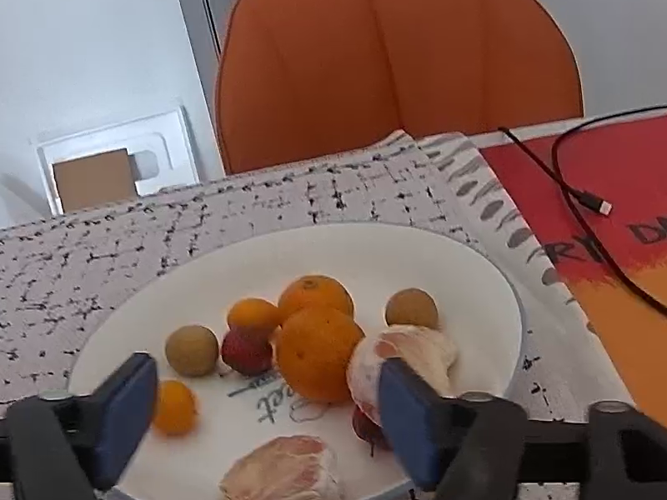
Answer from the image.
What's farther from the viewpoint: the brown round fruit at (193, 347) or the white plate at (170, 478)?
The brown round fruit
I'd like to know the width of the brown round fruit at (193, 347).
Approx. 2.7 centimeters
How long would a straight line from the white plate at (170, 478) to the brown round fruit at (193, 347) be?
Approx. 7.8 centimeters
